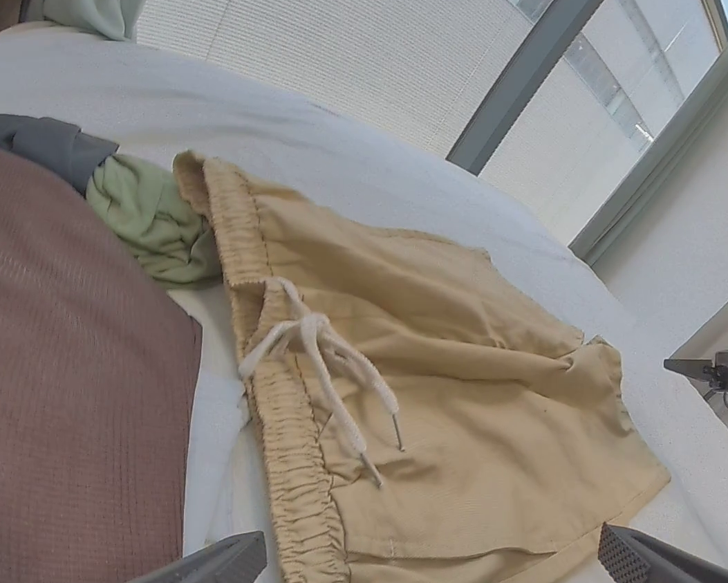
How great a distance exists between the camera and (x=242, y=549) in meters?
0.074

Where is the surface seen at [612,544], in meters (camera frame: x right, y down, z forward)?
(0.064, 0.065, 0.063)

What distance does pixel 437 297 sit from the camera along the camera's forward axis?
10.70 inches

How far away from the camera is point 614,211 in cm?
170.1

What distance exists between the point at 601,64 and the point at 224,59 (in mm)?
1487

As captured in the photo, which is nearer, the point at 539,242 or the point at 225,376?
the point at 225,376

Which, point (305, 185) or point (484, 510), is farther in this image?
point (305, 185)

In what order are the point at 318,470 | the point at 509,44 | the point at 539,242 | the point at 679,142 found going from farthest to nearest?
the point at 679,142
the point at 509,44
the point at 539,242
the point at 318,470

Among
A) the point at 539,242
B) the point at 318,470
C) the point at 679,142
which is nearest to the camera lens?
the point at 318,470

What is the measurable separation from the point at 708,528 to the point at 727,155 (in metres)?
2.085

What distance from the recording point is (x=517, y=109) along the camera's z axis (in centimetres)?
129.8

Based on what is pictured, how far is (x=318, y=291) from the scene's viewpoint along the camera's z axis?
0.764 ft

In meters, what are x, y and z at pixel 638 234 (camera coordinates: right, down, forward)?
(1.539, -0.389, 1.687)

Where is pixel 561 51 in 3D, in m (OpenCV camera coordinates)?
(0.711, -0.974, 1.150)

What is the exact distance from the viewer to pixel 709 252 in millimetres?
1361

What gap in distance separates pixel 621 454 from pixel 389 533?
1.077ft

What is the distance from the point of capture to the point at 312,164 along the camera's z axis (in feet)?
1.783

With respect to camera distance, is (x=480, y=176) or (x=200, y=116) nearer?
(x=200, y=116)

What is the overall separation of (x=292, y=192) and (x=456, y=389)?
0.628 feet

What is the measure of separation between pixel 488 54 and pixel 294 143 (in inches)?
43.42

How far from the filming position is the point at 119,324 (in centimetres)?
16.1

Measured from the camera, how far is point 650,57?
125.1 centimetres

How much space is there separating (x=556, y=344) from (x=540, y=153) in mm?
1471
